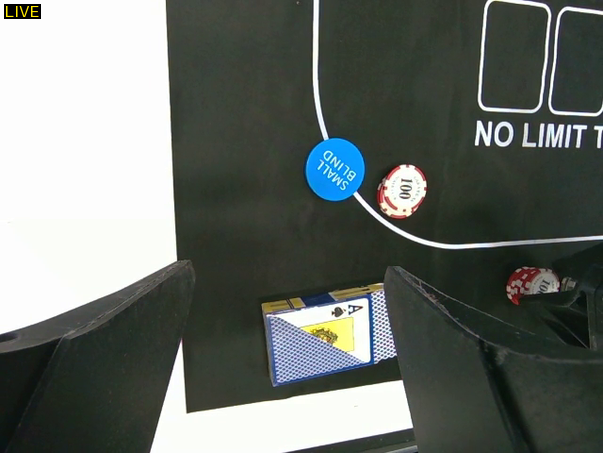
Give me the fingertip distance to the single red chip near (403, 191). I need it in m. Around 0.19 metres to the single red chip near (403, 191).
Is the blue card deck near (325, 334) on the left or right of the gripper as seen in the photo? The answer is right.
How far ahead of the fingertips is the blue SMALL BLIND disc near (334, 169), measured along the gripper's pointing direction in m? About 0.15 metres, forward only.
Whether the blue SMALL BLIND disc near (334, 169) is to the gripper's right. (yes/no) yes
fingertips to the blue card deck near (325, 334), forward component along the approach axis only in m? 0.05 metres ahead.
